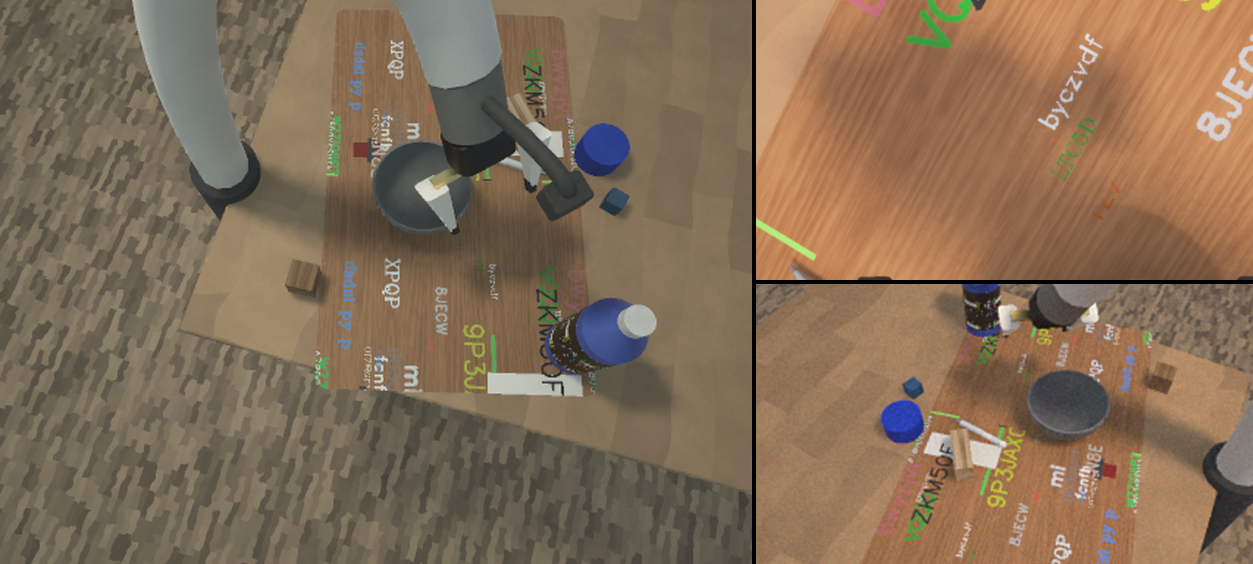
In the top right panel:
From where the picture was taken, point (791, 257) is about 11.0 in away.
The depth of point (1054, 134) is 9.8 in.
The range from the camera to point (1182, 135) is 9.5 in.
